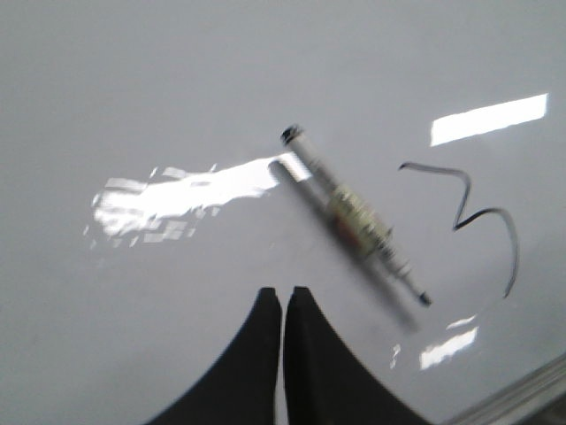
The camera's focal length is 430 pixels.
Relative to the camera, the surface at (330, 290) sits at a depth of 0.250 metres.
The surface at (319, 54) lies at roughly 0.345 metres from the camera.
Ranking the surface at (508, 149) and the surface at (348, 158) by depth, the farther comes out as the surface at (508, 149).
